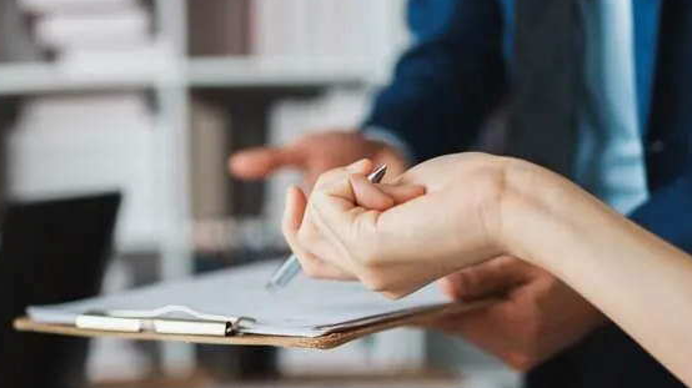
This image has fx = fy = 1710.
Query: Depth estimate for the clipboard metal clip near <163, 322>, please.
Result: 94.3 centimeters.
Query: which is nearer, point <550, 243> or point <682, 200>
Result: Point <550, 243>.
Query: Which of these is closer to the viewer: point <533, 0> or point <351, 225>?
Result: Point <351, 225>.
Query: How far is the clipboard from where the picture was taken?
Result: 91.2 centimeters.
